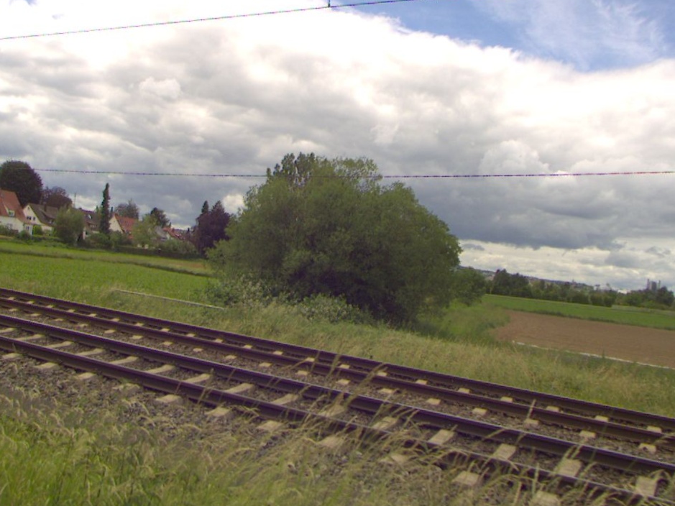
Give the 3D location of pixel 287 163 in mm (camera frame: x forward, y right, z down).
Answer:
(45110, -3207, -5450)

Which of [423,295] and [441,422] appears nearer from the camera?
[441,422]

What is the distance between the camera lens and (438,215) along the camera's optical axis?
3608 centimetres

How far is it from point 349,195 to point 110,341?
25337mm

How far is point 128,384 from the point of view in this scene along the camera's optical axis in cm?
810

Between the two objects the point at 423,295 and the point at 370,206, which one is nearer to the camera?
the point at 370,206

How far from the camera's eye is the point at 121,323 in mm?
14073

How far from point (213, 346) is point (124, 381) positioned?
136 inches

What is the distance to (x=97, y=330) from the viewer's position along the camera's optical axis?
39.8 feet

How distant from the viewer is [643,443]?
8771 mm

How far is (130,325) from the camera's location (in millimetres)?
14095

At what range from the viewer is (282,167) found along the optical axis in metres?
44.7

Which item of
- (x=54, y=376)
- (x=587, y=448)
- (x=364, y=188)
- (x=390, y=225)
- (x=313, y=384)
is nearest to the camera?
(x=587, y=448)

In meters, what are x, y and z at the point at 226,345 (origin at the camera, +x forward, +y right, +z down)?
(11.41, -1.82, 1.45)

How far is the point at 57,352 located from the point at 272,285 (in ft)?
86.6

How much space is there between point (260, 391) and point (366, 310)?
25.6 metres

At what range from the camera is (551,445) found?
7.54 m

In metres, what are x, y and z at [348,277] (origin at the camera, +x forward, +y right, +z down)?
(36.01, 0.50, 1.22)

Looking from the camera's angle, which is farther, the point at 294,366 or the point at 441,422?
the point at 294,366

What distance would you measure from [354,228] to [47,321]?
22.9 meters

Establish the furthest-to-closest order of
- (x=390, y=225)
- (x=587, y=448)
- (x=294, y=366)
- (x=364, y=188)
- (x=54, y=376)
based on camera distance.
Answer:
(x=364, y=188)
(x=390, y=225)
(x=294, y=366)
(x=54, y=376)
(x=587, y=448)

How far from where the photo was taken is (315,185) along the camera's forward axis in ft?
122

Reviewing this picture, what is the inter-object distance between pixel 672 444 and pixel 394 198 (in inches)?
1015
